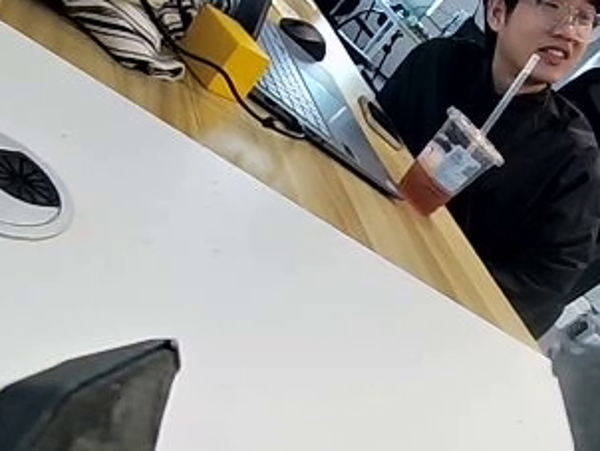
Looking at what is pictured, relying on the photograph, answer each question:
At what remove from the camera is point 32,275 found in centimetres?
22.4

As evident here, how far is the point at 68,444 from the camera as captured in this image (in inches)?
2.57

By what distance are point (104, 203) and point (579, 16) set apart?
0.885 metres

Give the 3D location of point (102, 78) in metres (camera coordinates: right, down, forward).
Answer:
(-0.127, -0.093, 0.420)

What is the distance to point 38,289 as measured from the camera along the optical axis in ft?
0.724

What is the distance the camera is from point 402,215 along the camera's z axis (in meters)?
0.729

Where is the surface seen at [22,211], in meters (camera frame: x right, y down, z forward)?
(-0.106, -0.004, 0.245)

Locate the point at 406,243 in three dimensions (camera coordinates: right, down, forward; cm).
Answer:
(11.6, 2.0, 64.8)

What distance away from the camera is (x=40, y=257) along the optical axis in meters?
0.234

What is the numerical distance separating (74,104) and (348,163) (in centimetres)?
40.5

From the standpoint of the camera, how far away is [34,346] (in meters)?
0.200

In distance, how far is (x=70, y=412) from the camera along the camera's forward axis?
66 mm

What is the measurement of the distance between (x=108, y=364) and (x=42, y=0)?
42.2 centimetres

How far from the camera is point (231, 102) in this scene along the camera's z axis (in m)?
0.565

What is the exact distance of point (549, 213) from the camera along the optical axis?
97.1 cm

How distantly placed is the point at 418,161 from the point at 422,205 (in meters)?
0.057

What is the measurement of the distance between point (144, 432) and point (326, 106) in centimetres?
74.7
